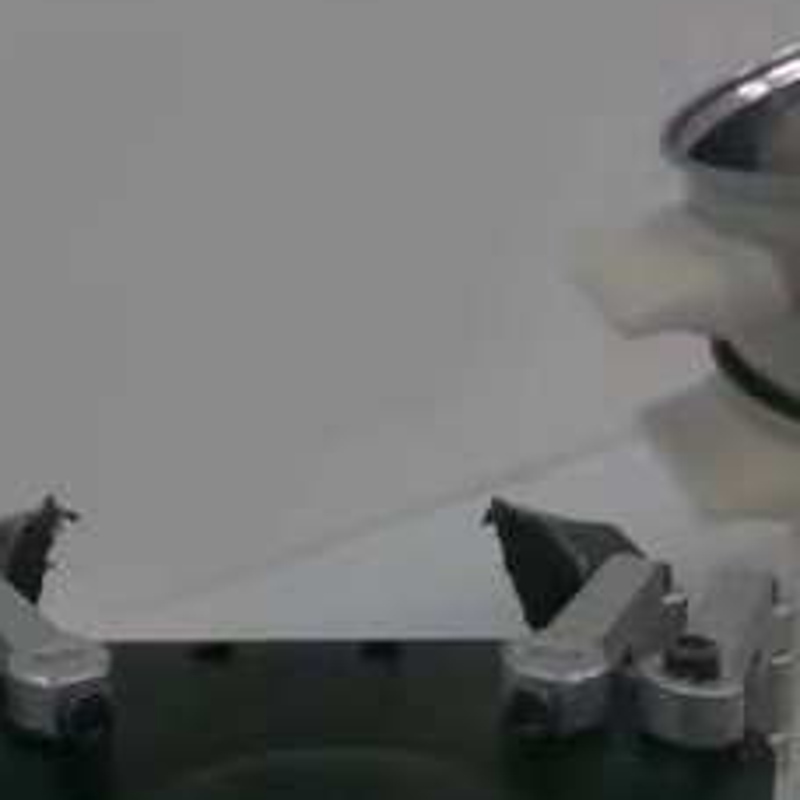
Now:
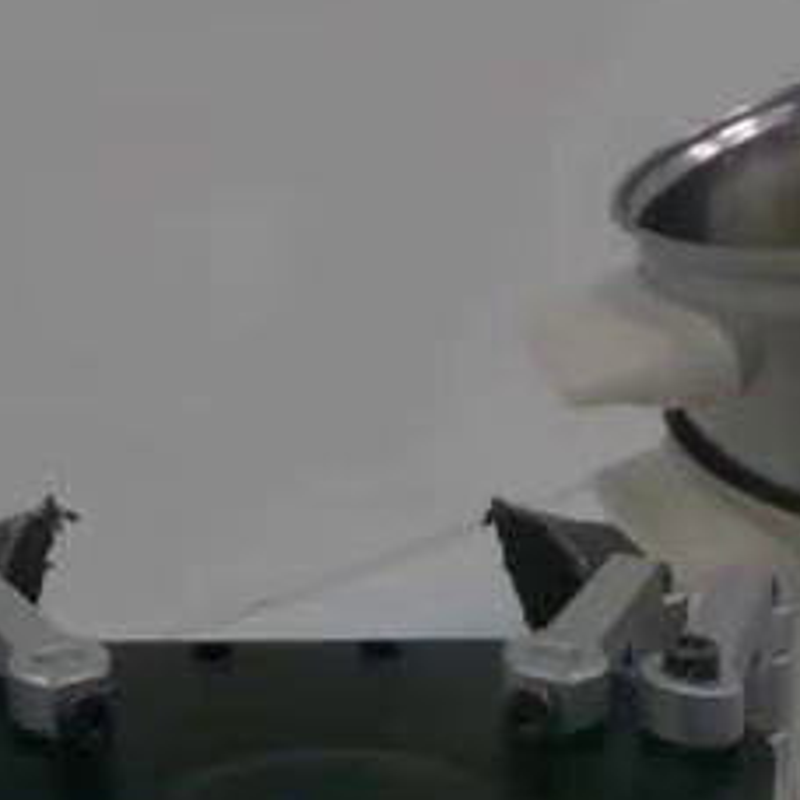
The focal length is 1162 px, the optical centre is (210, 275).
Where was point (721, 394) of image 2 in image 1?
[770, 322]
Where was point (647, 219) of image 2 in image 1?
[697, 152]
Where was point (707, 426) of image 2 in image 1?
[753, 358]
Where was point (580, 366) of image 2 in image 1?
[629, 296]
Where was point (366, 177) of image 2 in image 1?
[408, 126]
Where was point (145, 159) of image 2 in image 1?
[188, 109]
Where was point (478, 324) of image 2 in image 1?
[518, 274]
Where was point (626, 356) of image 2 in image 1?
[675, 286]
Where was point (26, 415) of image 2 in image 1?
[71, 362]
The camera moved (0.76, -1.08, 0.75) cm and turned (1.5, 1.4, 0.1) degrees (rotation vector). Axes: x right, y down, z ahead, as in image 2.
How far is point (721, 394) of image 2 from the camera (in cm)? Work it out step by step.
Match in image 1: (770, 322)
Lens distortion: small
With the camera's turn undone = (770, 322) rotated by (-1.5, -1.4, -0.1) degrees = (736, 351)
Parallax in y = 351 - 394 = -43 px
Pixels from centre = 351 - 275 = 76 px
Depth = (focal length · move down - pixels from centre · move ahead) / parallax = (1162 · (-1.08) - 76 · 0.75) / (-43) = (-1254.96 - 57) / (-43) = -1311.96 / (-43) = 30.5 cm
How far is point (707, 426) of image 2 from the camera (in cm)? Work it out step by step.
Match in image 1: (753, 358)
Lens distortion: small
With the camera's turn undone = (753, 358) rotated by (-1.5, -1.4, -0.1) degrees = (720, 387)
Parallax in y = 387 - 426 = -39 px
Pixels from centre = 387 - 275 = 112 px
Depth = (focal length · move down - pixels from centre · move ahead) / parallax = (1162 · (-1.08) - 112 · 0.75) / (-39) = (-1254.96 - 84) / (-39) = -1338.96 / (-39) = 34.3 cm
